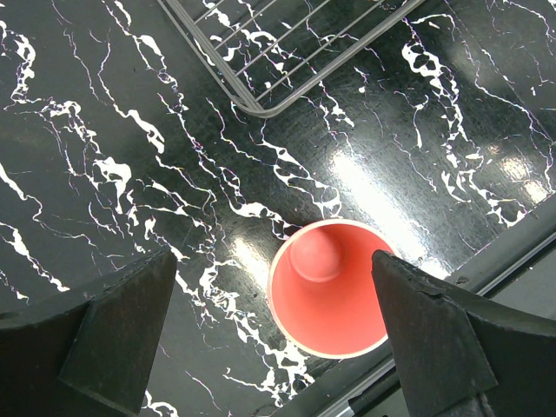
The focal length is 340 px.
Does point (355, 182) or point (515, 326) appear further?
point (355, 182)

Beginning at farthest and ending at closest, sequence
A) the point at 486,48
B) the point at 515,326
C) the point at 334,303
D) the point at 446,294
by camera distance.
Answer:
1. the point at 486,48
2. the point at 334,303
3. the point at 446,294
4. the point at 515,326

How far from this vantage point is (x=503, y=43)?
0.32 metres

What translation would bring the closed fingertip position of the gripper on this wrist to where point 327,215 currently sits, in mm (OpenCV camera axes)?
(49, -15, 182)

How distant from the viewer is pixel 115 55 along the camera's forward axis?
0.33 meters

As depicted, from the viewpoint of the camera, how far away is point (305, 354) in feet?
1.11

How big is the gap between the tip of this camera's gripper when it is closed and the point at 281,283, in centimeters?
10.1

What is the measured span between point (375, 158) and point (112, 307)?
0.932ft

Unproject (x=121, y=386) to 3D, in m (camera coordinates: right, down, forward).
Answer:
(-0.046, 0.051, 0.098)

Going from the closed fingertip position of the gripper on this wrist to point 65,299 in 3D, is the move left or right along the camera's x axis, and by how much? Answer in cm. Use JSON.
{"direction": "left", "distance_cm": 5.4}

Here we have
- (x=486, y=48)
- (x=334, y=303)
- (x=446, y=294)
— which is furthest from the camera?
(x=486, y=48)

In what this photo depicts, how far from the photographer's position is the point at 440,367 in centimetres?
8.8

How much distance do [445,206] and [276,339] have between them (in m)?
0.21

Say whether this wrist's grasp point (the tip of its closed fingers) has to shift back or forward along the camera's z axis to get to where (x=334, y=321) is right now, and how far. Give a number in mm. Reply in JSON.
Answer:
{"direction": "forward", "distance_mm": 101}

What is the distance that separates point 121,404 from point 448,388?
9.1cm

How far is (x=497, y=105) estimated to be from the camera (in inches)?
12.65

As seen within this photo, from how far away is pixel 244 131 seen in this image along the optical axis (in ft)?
1.08

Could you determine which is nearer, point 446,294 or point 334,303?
point 446,294

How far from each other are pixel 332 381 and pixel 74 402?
1.051ft

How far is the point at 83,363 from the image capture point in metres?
0.08

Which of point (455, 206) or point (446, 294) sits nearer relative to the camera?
point (446, 294)

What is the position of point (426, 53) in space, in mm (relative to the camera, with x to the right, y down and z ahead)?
(141, -151, 320)

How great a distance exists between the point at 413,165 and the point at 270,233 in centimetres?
15.3

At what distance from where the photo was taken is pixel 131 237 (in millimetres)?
337

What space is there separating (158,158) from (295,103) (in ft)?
0.47

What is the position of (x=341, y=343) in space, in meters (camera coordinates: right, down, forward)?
(0.041, 0.086, 0.220)

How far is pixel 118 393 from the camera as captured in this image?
96 mm
